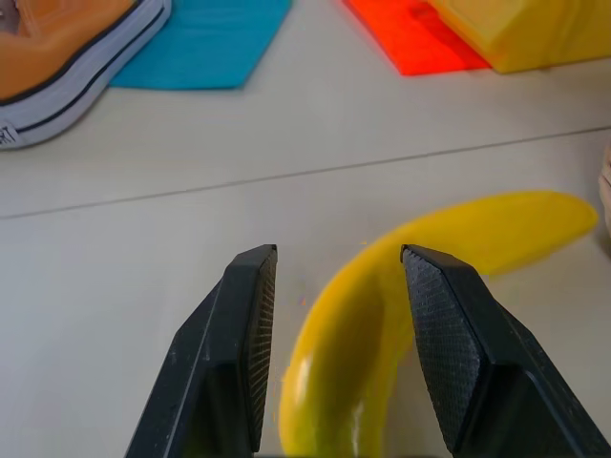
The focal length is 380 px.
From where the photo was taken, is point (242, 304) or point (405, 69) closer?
point (242, 304)

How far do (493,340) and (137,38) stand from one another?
316mm

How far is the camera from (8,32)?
22.7 centimetres

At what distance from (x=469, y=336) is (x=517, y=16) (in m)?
0.234

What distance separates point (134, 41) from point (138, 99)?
59mm

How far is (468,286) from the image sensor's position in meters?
0.073

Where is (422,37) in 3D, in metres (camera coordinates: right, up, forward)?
(0.089, 0.149, 0.289)

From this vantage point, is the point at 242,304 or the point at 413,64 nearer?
the point at 242,304

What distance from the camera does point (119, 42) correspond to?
26.7 cm

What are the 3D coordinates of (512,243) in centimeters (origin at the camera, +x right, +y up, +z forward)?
(7.9, -0.5, 14.5)

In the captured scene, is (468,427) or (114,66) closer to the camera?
(468,427)

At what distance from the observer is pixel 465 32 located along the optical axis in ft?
0.827

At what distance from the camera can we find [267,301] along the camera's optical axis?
0.084m

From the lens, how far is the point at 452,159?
203 millimetres

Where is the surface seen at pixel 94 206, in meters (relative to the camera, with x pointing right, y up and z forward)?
(-0.107, 0.012, 0.189)

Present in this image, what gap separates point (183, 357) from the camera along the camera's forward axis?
63 millimetres

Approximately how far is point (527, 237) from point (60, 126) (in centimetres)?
25.9

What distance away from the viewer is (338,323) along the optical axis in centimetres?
10.9

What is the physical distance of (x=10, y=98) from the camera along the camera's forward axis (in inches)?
8.31

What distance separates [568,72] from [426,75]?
0.320ft

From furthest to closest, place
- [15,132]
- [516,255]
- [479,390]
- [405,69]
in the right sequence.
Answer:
[405,69] → [15,132] → [516,255] → [479,390]

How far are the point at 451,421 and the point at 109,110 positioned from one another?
26.6cm

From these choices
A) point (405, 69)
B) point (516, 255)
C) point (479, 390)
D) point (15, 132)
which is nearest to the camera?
point (479, 390)
